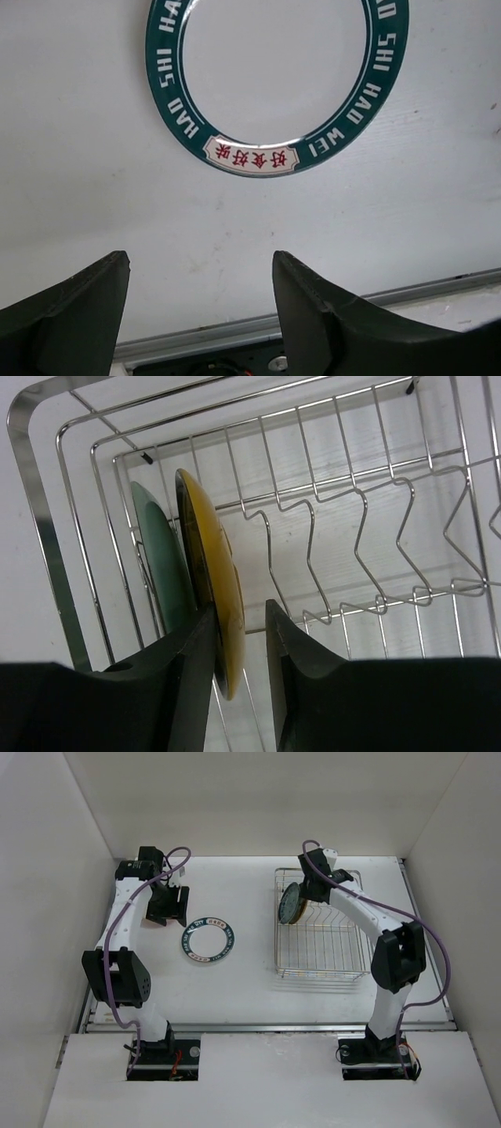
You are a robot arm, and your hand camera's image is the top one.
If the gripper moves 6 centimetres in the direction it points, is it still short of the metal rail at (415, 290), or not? Yes
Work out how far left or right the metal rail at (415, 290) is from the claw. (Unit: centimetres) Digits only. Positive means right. 25.0
